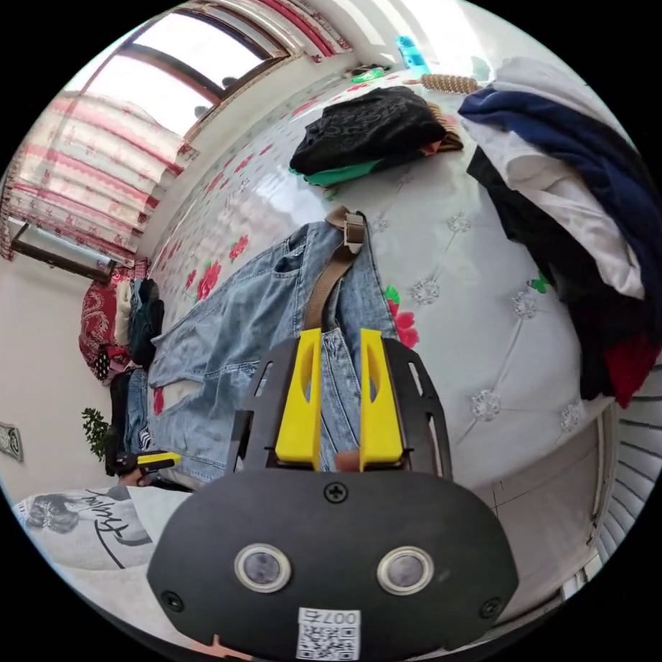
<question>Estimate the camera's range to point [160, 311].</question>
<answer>85.5 cm.</answer>
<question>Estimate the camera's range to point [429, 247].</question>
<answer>25.9 cm.</answer>
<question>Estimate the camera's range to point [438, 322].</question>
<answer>23.0 cm.</answer>
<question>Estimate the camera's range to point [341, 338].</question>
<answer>27.5 cm.</answer>
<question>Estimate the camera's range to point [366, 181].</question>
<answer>35.4 cm.</answer>
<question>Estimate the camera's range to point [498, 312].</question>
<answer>19.3 cm.</answer>
